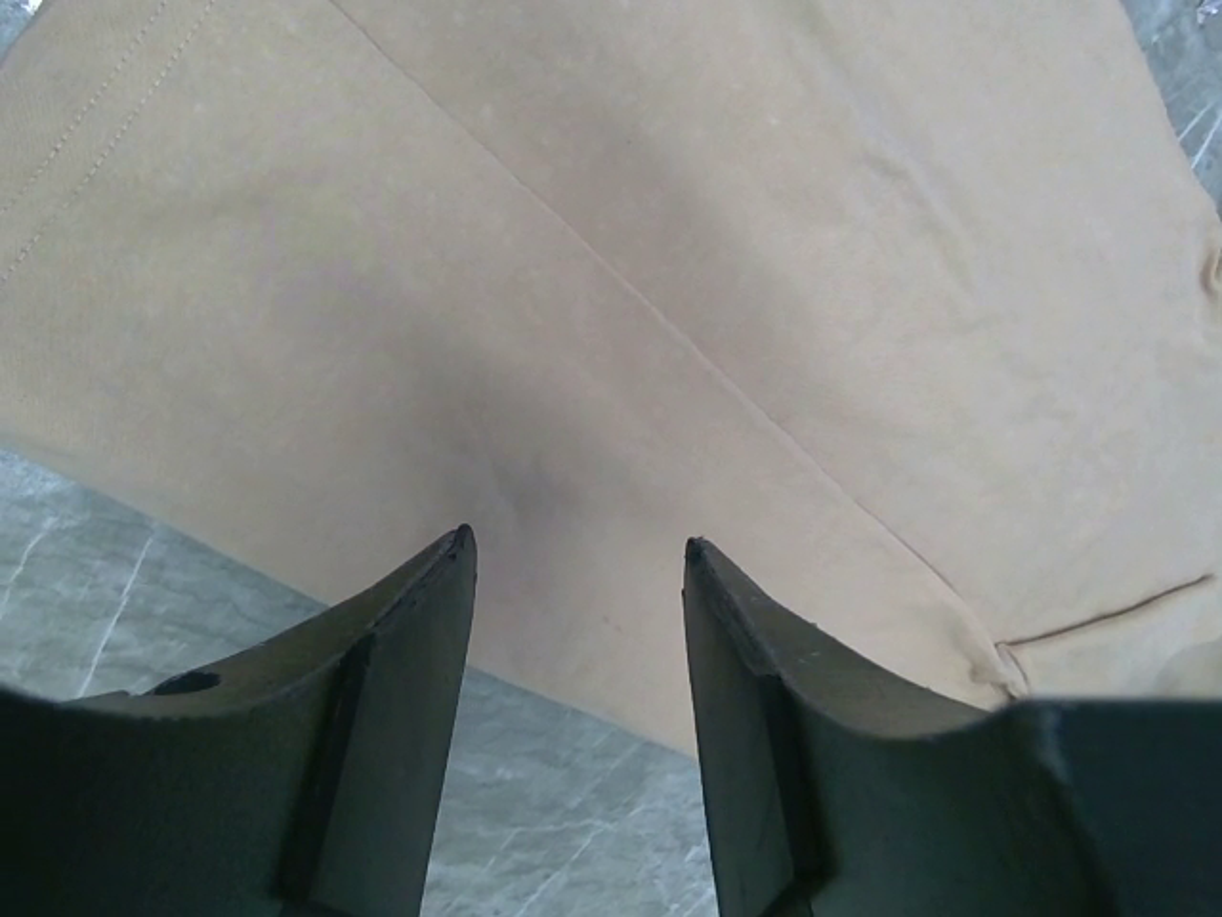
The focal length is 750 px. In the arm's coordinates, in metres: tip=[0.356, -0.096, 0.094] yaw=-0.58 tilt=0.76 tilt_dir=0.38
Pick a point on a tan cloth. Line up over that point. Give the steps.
Tan cloth: pixel (829, 287)
Where the gripper would land: (456, 454)
Error right in the picture ≈ 0.135 m
Error up in the picture ≈ 0.046 m
Picture right, in the arm's axes = (cos(yaw), sin(yaw)) = (cos(-0.58), sin(-0.58)) = (0.836, -0.548)
Picture up, in the arm's axes = (-sin(yaw), cos(yaw)) = (0.548, 0.836)
Move = error right * picture right + error up * picture up = 0.135 * (0.836, -0.548) + 0.046 * (0.548, 0.836) = (0.138, -0.036) m
New position = tip + move = (0.356, -0.096) + (0.138, -0.036) = (0.494, -0.132) m
Length of the move = sqrt(0.138^2 + (-0.036)^2) = 0.143 m
Lined up to begin with (within 0.02 m)? 0.143 >= 0.02, so no
